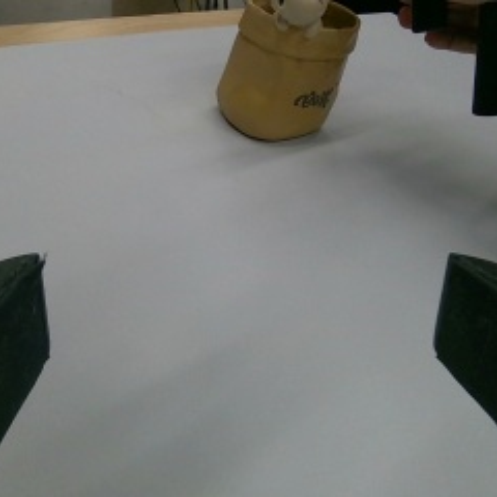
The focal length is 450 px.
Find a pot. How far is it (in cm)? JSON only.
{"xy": [286, 71], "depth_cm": 27.9}
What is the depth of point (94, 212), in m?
0.240
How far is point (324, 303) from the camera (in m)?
0.218
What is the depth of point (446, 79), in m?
0.453
